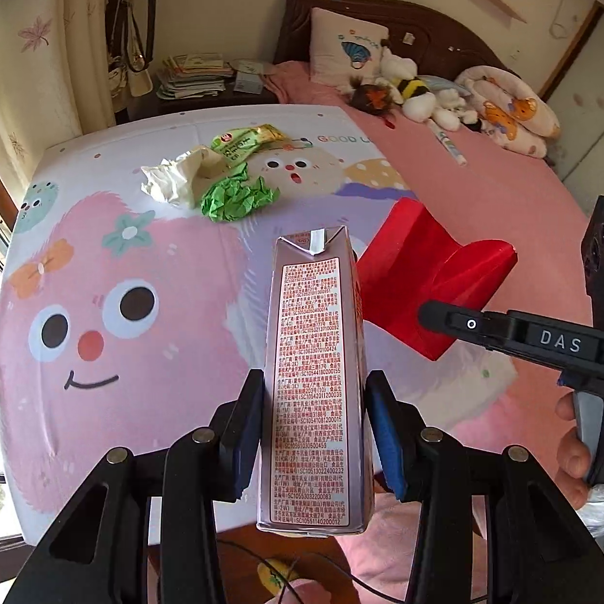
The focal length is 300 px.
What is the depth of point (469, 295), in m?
0.15
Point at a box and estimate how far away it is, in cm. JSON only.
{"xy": [317, 436], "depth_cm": 9.3}
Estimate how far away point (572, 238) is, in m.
0.97
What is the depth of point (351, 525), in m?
0.07
